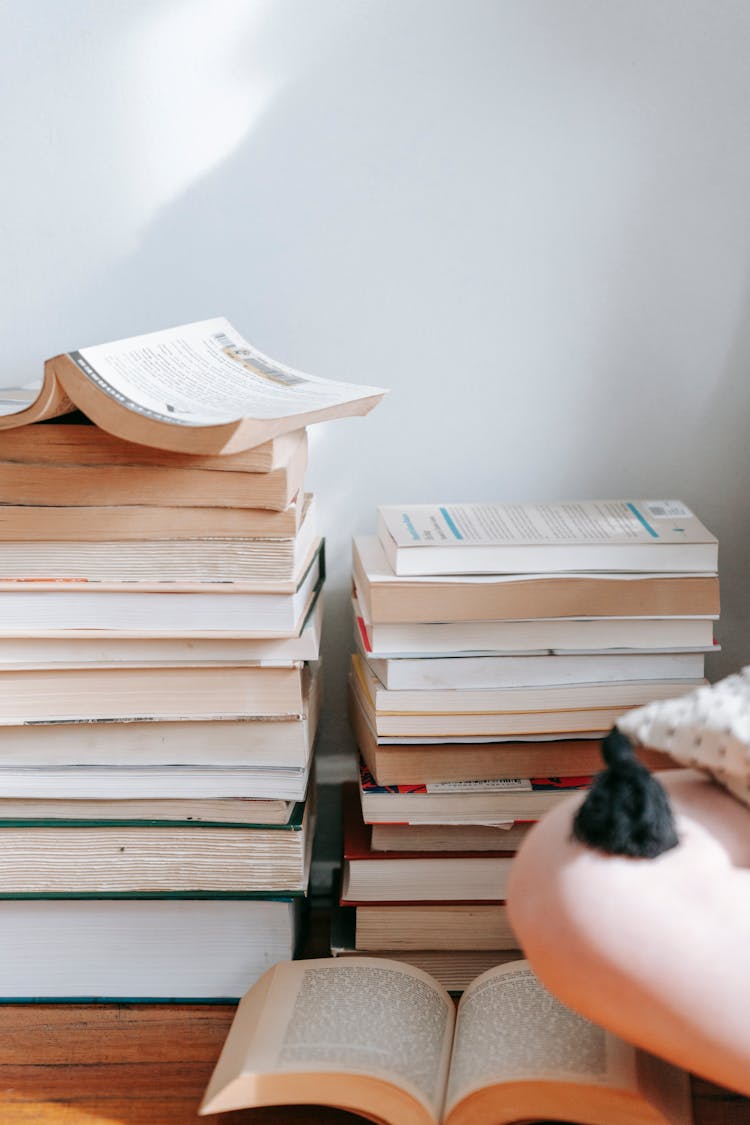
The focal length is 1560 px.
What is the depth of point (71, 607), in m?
0.884
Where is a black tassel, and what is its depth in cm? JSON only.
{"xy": [625, 807], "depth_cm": 66.9}
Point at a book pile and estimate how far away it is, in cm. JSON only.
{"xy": [500, 696], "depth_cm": 92.6}
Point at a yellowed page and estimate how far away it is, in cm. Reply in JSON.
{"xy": [529, 1040], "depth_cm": 82.9}
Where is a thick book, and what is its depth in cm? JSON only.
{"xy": [521, 593], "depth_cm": 90.9}
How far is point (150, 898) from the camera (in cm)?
93.1
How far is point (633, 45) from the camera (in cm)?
99.2
